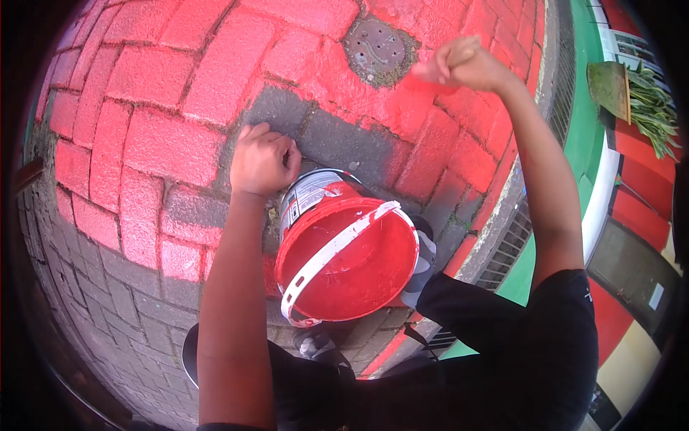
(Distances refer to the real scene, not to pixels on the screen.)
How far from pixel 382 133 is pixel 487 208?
43.7 cm

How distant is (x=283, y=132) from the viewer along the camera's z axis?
32.7 centimetres

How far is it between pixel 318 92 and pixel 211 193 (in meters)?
0.244

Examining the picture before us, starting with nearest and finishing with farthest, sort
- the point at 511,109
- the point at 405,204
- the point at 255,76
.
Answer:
the point at 511,109 < the point at 255,76 < the point at 405,204

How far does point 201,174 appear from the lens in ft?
0.963

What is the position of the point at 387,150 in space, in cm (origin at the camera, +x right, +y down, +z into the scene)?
(6.6, -11.9, 40.3)

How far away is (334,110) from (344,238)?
0.246 metres

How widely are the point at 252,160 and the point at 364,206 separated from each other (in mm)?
173

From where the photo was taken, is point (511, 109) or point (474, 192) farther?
point (474, 192)

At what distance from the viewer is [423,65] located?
11.32 inches

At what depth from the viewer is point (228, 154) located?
12.06 inches

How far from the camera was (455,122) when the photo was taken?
42.8cm

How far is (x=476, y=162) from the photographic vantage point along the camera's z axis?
500 mm

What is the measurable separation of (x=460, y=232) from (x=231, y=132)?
2.010 ft

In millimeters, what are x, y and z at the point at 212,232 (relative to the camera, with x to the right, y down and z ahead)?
(-255, 34, 342)

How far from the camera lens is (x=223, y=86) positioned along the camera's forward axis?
0.837ft

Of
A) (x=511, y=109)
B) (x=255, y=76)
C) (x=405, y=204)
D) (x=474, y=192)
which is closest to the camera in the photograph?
(x=511, y=109)

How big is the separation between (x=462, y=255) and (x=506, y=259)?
0.451 metres

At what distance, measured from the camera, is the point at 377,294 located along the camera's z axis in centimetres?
32.0

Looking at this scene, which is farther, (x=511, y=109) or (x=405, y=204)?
(x=405, y=204)

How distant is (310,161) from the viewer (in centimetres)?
37.1

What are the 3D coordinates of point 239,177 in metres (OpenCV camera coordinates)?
(-0.168, -0.054, 0.294)
